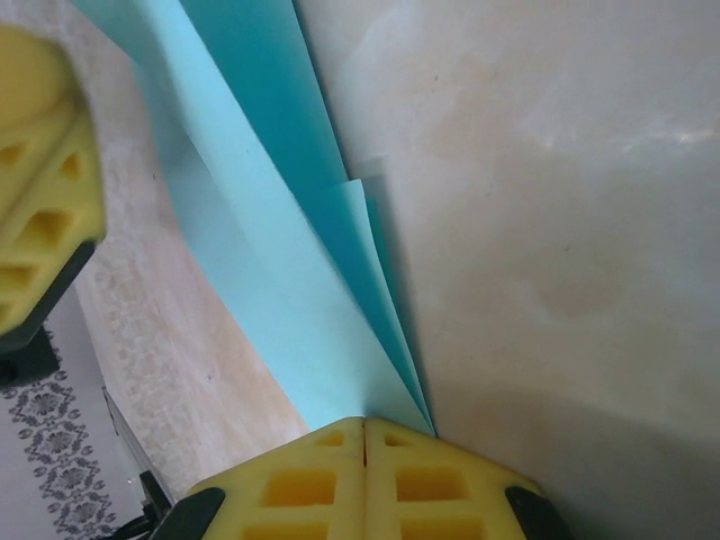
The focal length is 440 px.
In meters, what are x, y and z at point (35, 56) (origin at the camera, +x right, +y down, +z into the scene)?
(-0.051, -0.034, 0.069)

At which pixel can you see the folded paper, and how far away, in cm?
(282, 282), 10.0 cm

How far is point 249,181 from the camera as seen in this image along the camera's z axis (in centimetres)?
9.4

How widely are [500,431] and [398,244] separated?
33 millimetres

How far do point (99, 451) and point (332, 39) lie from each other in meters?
0.721

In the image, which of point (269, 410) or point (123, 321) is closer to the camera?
point (269, 410)

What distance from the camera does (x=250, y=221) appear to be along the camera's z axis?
0.328 ft

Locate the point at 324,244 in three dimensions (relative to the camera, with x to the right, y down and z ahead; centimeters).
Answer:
(-0.7, -0.6, 8.3)

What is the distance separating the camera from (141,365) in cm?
31.0

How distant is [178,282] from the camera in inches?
7.12

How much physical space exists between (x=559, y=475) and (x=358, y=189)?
2.07 inches

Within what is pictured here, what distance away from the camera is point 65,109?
0.230 feet

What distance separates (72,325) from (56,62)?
60.3cm

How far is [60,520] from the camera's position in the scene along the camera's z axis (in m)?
0.599

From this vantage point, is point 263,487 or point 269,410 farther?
point 269,410

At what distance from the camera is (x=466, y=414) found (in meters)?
0.072

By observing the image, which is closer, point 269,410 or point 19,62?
point 19,62

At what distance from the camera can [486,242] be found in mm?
60
